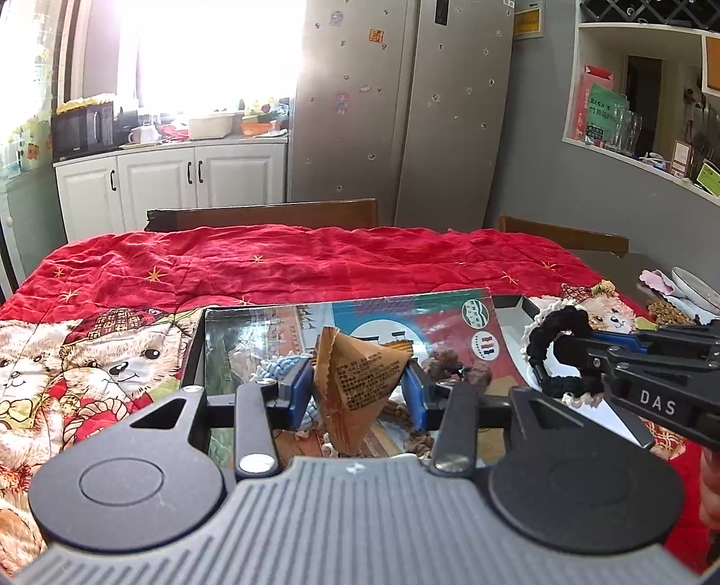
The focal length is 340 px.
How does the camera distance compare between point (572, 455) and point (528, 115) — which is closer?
point (572, 455)

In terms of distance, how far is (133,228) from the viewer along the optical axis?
1469 mm

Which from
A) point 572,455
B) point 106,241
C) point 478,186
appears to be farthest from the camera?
point 478,186

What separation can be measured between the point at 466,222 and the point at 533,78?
2.493 ft

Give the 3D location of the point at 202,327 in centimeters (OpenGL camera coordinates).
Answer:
(-12.2, -3.3, -24.4)

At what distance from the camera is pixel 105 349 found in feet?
0.79

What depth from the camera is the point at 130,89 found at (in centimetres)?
141.8

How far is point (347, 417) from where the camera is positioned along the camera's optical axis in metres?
0.13

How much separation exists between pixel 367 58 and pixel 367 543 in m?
1.34

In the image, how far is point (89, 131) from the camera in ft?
3.83

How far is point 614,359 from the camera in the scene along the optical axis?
0.14 metres

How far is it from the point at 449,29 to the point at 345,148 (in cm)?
68.4

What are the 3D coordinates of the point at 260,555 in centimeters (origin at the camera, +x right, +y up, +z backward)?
(-1.4, -4.0, -3.6)

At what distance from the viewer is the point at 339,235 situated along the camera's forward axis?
0.49m

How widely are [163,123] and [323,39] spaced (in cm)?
106.9

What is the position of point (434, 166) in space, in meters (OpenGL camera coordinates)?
(0.324, 0.502, -1.316)

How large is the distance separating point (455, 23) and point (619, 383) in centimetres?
145.0

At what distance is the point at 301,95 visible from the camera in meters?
1.08

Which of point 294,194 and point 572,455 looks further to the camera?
point 294,194

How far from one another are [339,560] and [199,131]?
1788mm

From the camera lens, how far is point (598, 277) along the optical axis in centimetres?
46.4

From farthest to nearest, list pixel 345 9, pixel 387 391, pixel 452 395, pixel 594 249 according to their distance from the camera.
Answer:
pixel 345 9
pixel 594 249
pixel 387 391
pixel 452 395

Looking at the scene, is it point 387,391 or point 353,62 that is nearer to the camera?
point 387,391
